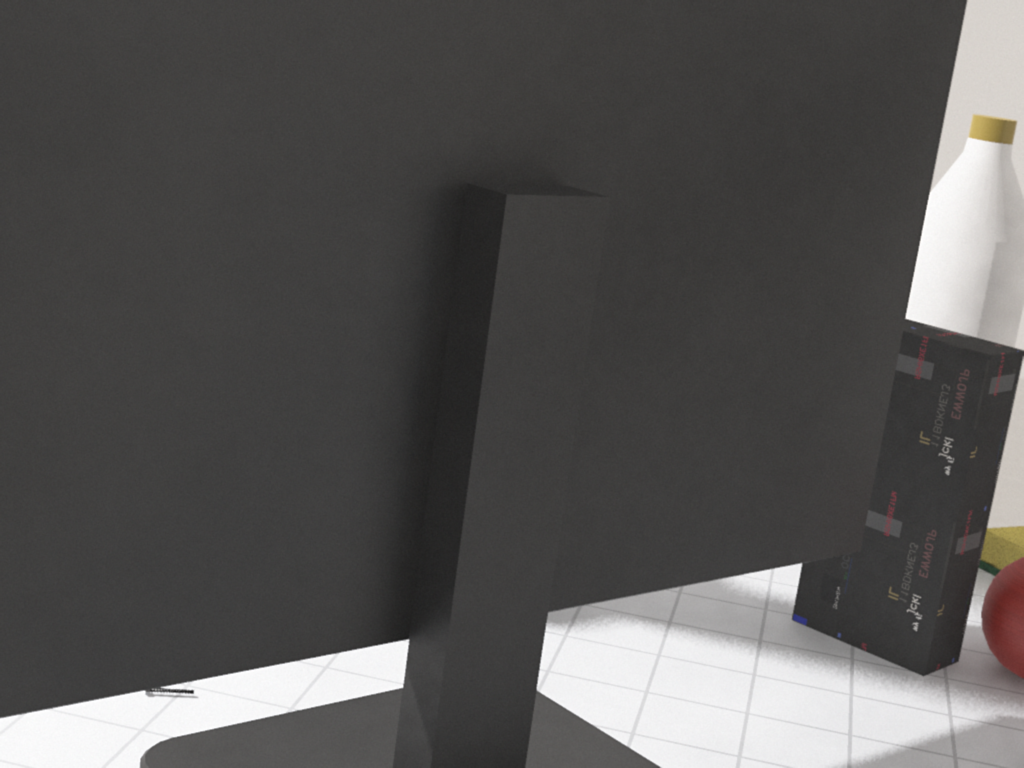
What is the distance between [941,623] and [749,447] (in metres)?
0.223

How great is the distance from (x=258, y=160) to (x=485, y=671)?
24.3 cm

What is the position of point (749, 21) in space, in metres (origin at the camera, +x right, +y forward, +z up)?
(0.106, 0.740, 0.161)

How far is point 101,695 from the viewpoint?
0.615 meters

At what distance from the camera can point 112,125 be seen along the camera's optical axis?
557 mm

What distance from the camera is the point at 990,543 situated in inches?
45.98

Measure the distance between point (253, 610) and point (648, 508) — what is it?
8.48 inches

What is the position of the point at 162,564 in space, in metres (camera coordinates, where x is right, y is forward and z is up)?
(-0.130, 0.617, -0.067)

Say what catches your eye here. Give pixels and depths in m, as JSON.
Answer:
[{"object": "box", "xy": [922, 505], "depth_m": 0.958}]

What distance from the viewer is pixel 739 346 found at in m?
0.795

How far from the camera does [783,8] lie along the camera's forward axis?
75.2 centimetres

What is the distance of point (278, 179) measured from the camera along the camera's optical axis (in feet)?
1.982

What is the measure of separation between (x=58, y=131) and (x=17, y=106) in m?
0.016

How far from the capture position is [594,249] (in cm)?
67.9

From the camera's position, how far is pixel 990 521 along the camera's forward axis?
12.390 feet

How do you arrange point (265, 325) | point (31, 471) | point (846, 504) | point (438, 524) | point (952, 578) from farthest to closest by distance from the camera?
point (952, 578) > point (846, 504) > point (438, 524) > point (265, 325) > point (31, 471)

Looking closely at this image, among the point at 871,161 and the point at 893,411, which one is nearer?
the point at 871,161

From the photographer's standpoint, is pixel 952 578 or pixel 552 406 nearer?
pixel 552 406
